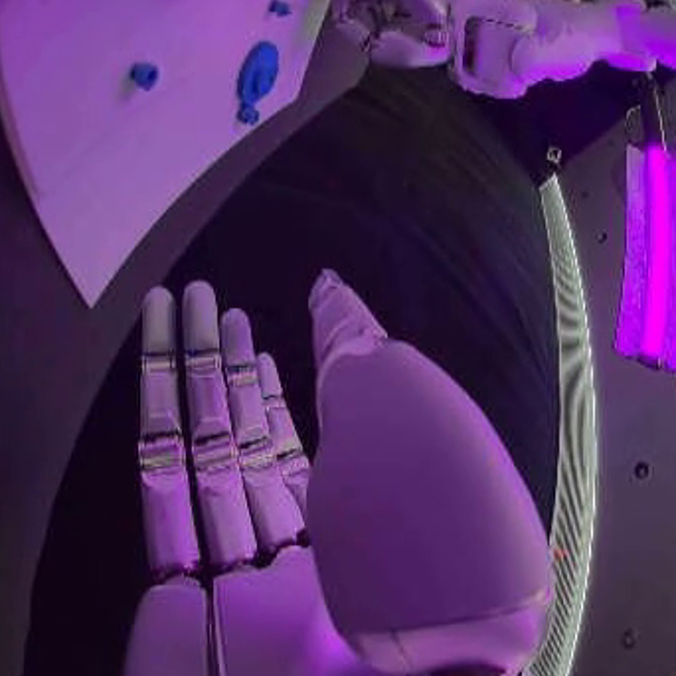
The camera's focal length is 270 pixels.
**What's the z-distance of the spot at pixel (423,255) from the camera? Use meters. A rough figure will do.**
~1.08 meters

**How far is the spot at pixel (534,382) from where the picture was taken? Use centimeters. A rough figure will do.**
~119 centimeters

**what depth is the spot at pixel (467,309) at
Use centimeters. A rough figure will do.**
~110 centimeters

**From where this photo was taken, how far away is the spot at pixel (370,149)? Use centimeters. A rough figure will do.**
~117 centimeters

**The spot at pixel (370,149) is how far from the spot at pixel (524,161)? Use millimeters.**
~2309 millimeters

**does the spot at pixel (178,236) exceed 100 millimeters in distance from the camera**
Yes

